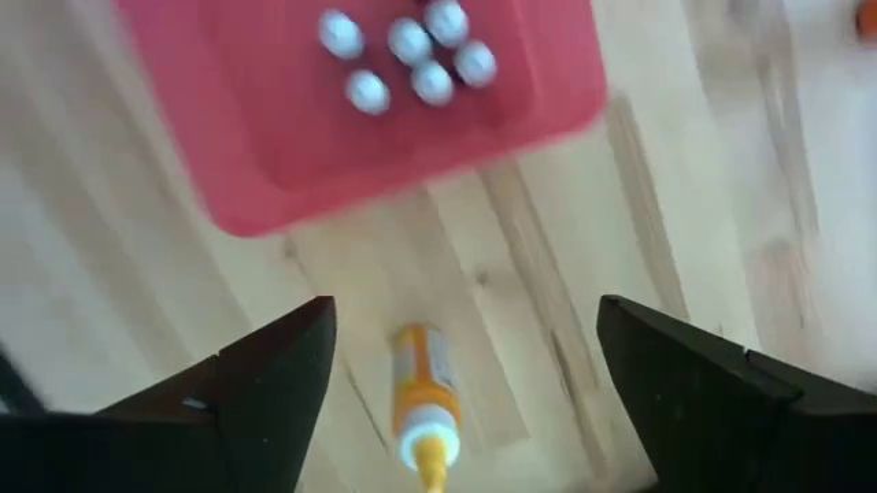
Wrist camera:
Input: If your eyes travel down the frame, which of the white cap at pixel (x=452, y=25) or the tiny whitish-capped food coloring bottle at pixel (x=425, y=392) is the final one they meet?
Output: the tiny whitish-capped food coloring bottle
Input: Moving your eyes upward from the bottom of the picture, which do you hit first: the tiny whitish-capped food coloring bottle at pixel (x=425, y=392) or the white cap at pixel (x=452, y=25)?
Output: the tiny whitish-capped food coloring bottle
